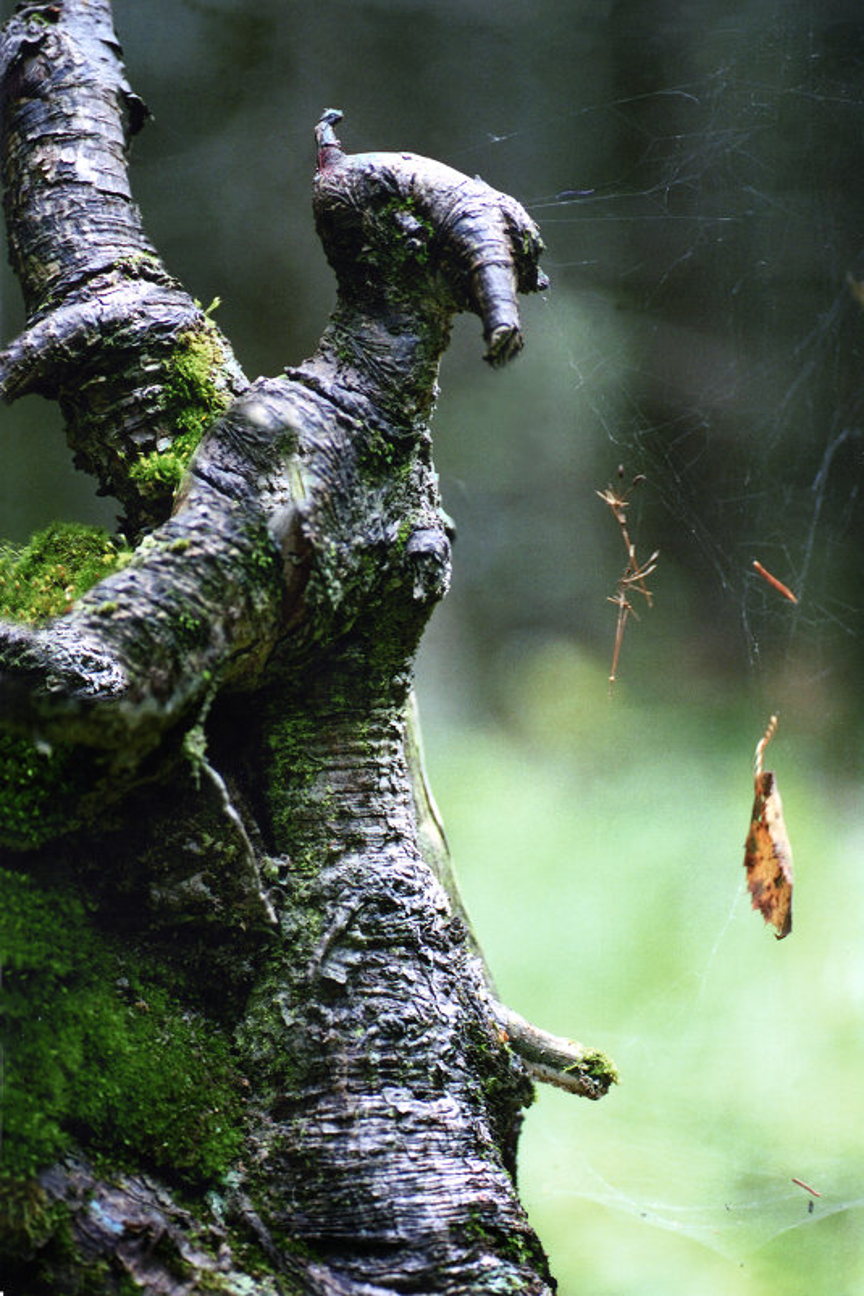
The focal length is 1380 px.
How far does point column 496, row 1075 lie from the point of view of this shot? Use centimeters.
Roughly 27.0 cm.
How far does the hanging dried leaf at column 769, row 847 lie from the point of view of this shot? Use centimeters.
Roughly 32.1 cm.
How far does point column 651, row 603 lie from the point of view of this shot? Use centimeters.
Roughly 41.5 cm.
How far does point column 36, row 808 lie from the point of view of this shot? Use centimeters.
Roughly 24.5 cm.
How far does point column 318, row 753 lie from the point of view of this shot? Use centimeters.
Roughly 27.7 cm.
